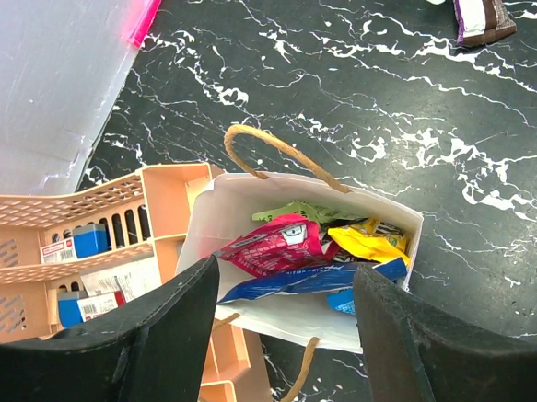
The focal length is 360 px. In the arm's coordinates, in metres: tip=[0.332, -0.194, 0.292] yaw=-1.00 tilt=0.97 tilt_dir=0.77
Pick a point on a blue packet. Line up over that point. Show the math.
Blue packet: at (334, 276)
Spot straight below the gripper: (337, 260)
Offset right in the picture ≈ 0.005 m
Offset up in the picture ≈ -0.009 m
Picture right, in the arm's axes = (cos(yaw), sin(yaw)) = (cos(-1.00), sin(-1.00)) = (0.540, -0.841)
Picture up, in the arm's axes = (-sin(yaw), cos(yaw)) = (0.841, 0.540)
Move = offset right * picture right + offset up * picture up = 0.005 * (0.540, -0.841) + (-0.009) * (0.841, 0.540) = (-0.005, -0.009) m
Goal = tip + move = (0.332, -0.194) + (-0.005, -0.009) = (0.327, -0.203) m
Distance to move = sqrt((-0.005)^2 + (-0.009)^2) = 0.010 m
Lined up to begin with (within 0.02 m)? 0.010 < 0.02, so yes
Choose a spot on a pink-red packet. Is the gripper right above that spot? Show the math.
Pink-red packet: at (286, 244)
Spot straight below the gripper: (337, 260)
Offset right in the picture ≈ -0.033 m
Offset up in the picture ≈ 0.013 m
Picture right, in the arm's axes = (cos(yaw), sin(yaw)) = (cos(-1.00), sin(-1.00)) = (0.540, -0.841)
Picture up, in the arm's axes = (-sin(yaw), cos(yaw)) = (0.841, 0.540)
Move = offset right * picture right + offset up * picture up = -0.033 * (0.540, -0.841) + 0.013 * (0.841, 0.540) = (-0.007, 0.035) m
Goal = tip + move = (0.332, -0.194) + (-0.007, 0.035) = (0.325, -0.159) m
Distance to move = sqrt((-0.007)^2 + 0.035^2) = 0.036 m
Lined up (within 0.02 m)? 0.036 >= 0.02, so no
